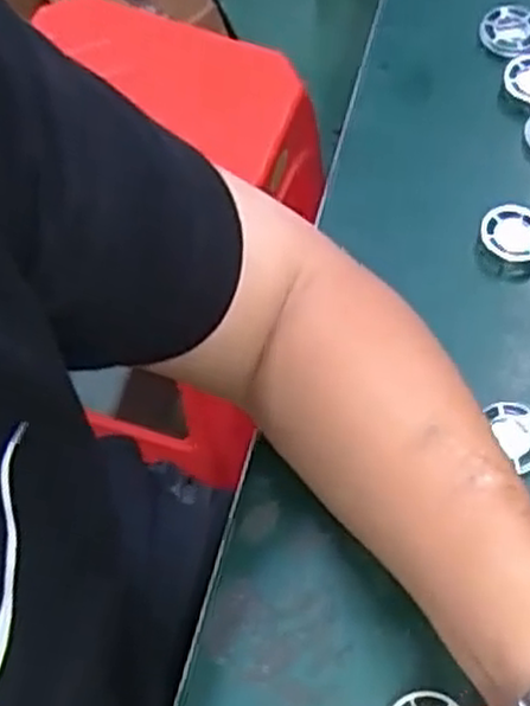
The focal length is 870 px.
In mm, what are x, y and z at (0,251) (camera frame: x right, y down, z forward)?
(-78, -29, 284)

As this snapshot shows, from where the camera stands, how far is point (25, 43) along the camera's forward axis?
0.972ft

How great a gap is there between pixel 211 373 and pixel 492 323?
0.17 metres

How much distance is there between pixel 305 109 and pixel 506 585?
2.364 ft

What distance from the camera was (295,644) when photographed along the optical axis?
0.40 m

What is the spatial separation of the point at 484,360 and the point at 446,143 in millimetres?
152

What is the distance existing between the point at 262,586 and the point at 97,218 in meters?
0.19

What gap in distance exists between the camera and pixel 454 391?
1.106ft

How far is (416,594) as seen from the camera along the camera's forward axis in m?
0.32

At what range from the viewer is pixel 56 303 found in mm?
308

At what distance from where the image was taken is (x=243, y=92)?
0.93 m

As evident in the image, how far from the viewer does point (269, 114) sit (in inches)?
36.46

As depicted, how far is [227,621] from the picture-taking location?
0.41 meters

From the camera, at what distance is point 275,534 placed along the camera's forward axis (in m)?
0.43

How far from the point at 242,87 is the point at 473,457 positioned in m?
0.69

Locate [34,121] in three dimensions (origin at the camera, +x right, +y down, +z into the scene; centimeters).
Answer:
(-6.8, -6.9, 29.0)

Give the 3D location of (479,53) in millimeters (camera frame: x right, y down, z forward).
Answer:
(143, -195, 584)
